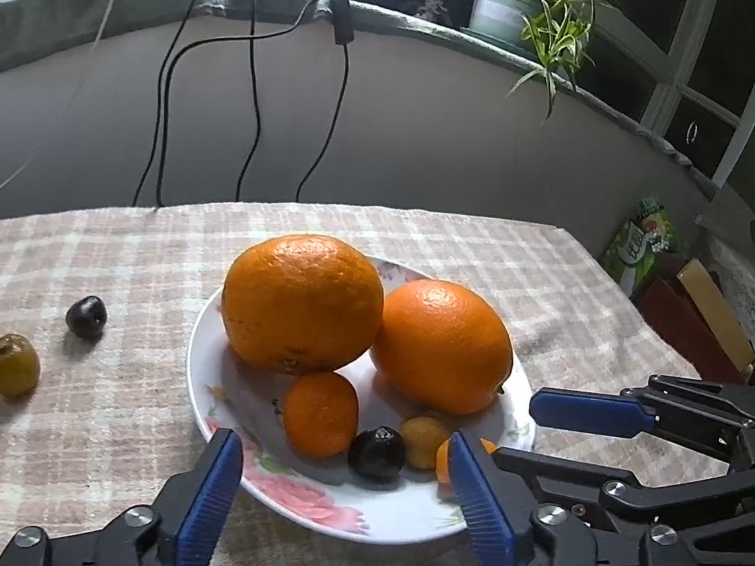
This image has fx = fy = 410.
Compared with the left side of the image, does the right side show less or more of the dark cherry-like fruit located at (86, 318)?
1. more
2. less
2
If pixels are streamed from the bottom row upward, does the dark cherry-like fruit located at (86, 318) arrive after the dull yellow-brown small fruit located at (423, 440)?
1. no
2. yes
2
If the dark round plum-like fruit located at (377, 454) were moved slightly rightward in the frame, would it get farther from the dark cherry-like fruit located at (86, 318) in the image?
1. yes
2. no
1
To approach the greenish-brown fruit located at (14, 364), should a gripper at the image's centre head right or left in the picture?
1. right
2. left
2
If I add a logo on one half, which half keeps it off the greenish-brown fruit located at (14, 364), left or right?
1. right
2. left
1
